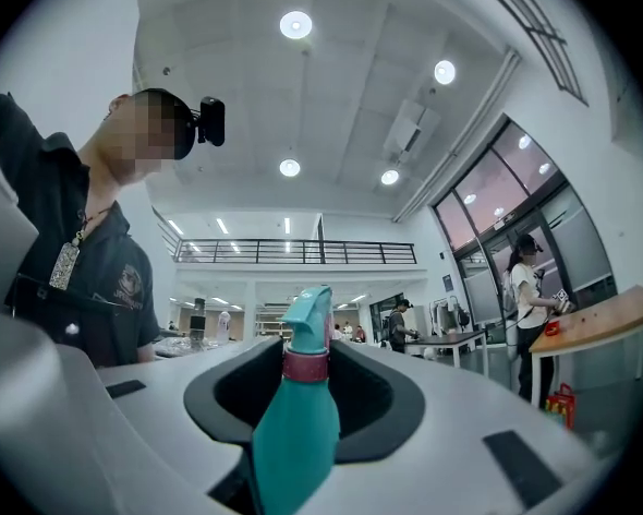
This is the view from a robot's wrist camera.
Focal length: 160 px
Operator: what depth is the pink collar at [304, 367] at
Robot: about 9cm
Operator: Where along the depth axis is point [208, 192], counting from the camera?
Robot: about 413cm
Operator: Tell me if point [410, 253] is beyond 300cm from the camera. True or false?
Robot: true
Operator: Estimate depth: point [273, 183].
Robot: about 455cm
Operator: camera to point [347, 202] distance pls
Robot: about 494cm
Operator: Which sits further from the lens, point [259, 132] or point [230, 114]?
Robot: point [259, 132]
